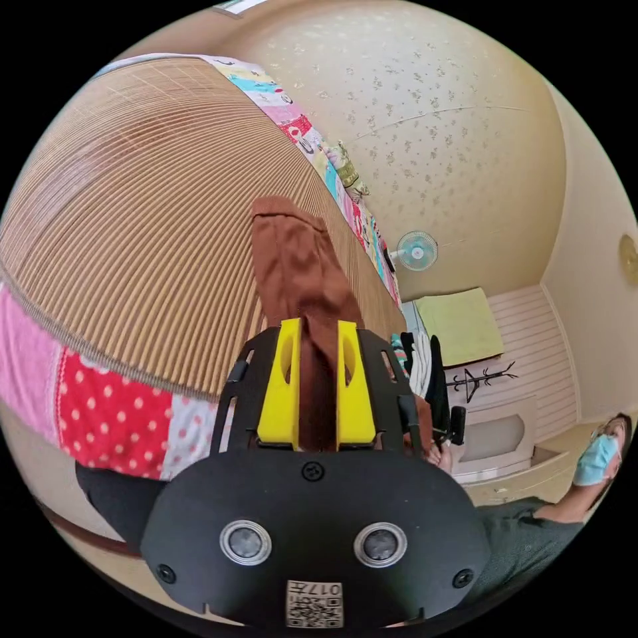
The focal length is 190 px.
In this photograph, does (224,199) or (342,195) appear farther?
(342,195)

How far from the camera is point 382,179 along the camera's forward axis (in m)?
1.256

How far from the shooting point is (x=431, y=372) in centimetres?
76.7

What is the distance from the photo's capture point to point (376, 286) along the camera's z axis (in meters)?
1.030

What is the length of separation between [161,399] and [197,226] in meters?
0.219

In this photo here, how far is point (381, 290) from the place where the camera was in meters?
1.097

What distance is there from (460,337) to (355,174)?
7.370ft

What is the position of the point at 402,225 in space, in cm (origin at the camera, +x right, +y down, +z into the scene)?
(80.4, -99.6, 161.7)

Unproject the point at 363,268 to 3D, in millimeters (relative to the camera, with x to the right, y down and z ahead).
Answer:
(207, -280, 888)

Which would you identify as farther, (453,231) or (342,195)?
(453,231)

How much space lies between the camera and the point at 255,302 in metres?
0.269

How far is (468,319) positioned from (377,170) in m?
2.141

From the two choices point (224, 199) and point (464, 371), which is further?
point (464, 371)

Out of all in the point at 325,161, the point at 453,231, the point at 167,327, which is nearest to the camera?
the point at 167,327

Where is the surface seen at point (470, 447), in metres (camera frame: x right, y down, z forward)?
(1.890, 1.544, 1.617)

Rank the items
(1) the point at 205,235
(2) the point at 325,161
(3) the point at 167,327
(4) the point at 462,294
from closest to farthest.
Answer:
(3) the point at 167,327 → (1) the point at 205,235 → (2) the point at 325,161 → (4) the point at 462,294

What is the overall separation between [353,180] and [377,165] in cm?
30.9

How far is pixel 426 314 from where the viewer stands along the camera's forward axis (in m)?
2.379

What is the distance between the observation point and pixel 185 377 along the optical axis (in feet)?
0.520

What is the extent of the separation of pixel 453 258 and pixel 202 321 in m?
2.498

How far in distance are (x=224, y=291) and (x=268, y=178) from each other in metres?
0.356

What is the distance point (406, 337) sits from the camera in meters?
1.047

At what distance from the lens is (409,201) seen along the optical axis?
4.553 ft
